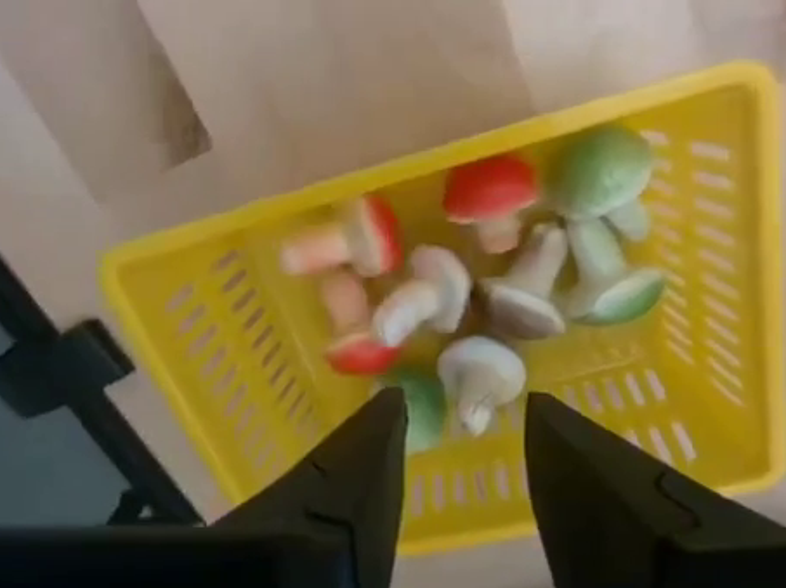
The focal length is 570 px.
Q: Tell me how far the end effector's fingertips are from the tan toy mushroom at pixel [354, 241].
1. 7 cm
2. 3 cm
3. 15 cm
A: 1.
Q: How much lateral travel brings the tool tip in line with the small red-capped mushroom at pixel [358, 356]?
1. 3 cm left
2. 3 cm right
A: 1.
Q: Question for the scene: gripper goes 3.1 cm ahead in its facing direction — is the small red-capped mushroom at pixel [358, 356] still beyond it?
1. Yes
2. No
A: 1.
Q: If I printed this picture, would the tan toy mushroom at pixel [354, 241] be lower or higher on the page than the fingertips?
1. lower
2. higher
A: 2.
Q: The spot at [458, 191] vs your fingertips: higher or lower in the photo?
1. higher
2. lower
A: 1.
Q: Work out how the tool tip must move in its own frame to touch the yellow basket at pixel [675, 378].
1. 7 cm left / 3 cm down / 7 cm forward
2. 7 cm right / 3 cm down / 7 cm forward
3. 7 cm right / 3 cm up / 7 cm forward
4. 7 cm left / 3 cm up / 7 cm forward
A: 2.
